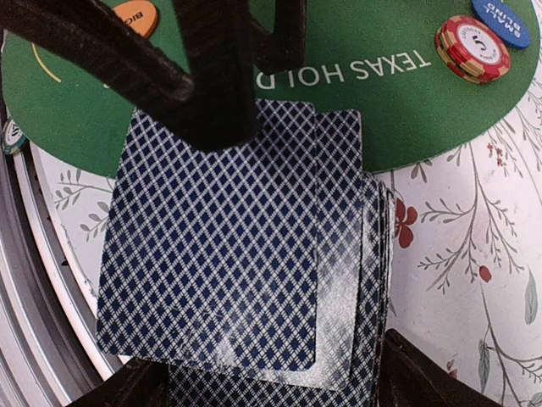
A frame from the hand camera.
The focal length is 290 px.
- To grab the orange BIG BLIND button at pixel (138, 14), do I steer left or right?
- left
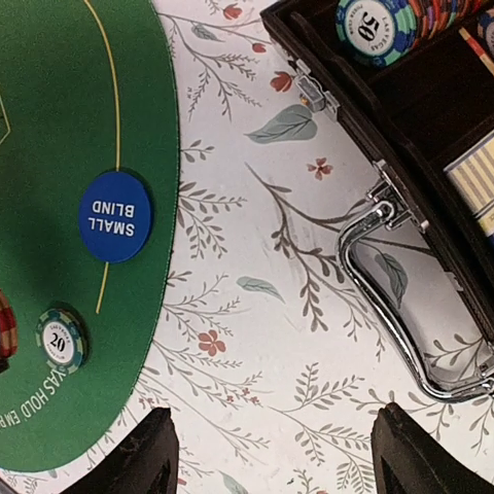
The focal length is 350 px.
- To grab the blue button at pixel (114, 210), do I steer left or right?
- left
